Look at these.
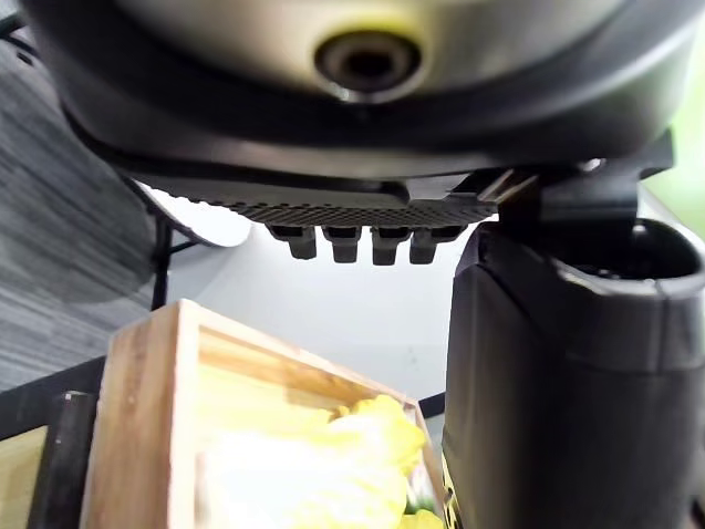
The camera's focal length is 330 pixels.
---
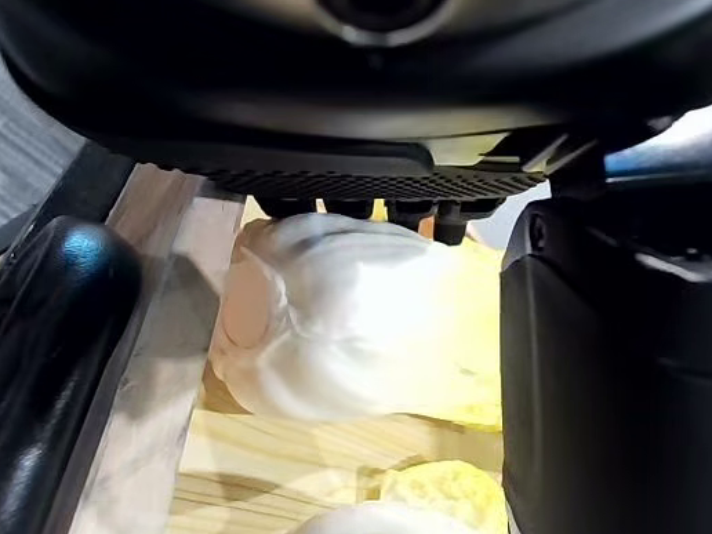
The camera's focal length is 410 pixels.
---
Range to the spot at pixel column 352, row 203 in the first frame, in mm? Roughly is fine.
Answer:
68
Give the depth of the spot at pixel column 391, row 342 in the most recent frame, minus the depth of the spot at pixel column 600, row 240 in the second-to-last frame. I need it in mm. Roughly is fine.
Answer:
62
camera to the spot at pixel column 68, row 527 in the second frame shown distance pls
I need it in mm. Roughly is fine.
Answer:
67
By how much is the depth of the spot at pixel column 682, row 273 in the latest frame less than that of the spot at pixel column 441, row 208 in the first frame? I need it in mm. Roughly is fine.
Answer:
32
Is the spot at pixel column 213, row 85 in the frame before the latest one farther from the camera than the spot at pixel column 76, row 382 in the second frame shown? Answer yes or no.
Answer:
no
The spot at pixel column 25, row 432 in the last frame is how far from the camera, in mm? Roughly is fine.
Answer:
69
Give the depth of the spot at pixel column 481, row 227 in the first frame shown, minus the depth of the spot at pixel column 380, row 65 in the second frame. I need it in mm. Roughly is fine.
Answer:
30
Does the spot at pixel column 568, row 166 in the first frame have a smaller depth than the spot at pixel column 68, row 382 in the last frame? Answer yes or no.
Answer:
yes
